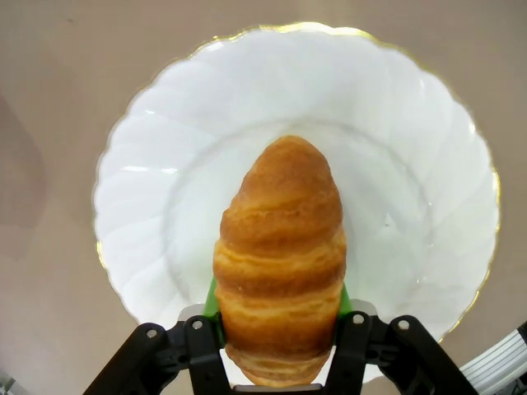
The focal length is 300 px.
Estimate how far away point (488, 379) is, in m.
0.195
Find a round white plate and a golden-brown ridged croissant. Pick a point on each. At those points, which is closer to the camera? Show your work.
Round white plate: pixel (157, 189), depth ≈ 13.5 cm
Golden-brown ridged croissant: pixel (281, 247), depth ≈ 10.3 cm
Comparison: 10.3 < 13.5
Closer to the camera: golden-brown ridged croissant
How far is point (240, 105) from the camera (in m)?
0.115
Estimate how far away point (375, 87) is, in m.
0.105
